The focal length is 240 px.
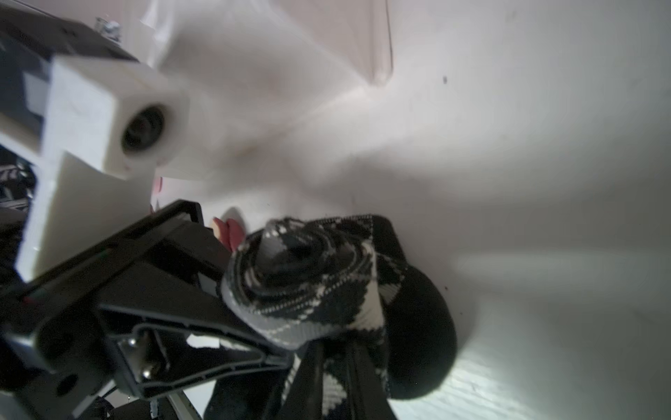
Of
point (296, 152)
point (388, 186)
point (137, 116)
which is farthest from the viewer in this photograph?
point (296, 152)

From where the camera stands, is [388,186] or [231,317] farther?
[388,186]

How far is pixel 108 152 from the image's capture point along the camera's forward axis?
0.076m

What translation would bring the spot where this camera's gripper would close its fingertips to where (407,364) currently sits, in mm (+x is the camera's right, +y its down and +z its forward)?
(38, 24, 24)

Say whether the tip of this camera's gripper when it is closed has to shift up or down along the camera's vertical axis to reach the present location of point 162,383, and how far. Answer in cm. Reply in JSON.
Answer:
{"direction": "down", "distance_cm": 2.5}

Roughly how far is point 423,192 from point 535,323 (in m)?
0.069

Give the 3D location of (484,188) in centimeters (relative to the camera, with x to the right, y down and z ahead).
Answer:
(6.9, -0.8, 10.8)

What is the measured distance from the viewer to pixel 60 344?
0.080 m

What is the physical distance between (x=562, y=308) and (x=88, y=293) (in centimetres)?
17.8

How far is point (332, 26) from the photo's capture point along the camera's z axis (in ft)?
0.372

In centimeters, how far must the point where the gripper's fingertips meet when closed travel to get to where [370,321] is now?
2.2

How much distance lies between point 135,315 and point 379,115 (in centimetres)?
14.9

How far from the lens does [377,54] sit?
5.56 inches

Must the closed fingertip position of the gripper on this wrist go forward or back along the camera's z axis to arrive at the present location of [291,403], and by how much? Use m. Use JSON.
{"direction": "back", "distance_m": 0.034}

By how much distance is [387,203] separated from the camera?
0.460 ft

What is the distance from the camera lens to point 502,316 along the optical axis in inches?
4.06

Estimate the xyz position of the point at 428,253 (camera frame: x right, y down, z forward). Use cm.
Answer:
(5.0, 2.3, 12.4)

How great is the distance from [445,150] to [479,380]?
103 millimetres

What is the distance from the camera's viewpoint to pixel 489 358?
0.347ft

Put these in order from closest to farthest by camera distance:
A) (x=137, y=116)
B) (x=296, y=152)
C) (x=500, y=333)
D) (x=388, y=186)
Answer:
(x=137, y=116) < (x=500, y=333) < (x=388, y=186) < (x=296, y=152)

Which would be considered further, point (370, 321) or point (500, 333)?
point (500, 333)

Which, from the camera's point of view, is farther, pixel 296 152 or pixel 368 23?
pixel 296 152

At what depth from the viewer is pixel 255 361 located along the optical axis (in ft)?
0.344

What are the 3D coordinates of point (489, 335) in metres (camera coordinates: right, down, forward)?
(0.070, 0.055, 0.106)

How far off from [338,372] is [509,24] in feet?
0.505

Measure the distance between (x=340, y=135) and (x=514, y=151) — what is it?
101 mm

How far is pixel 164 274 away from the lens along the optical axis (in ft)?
0.335
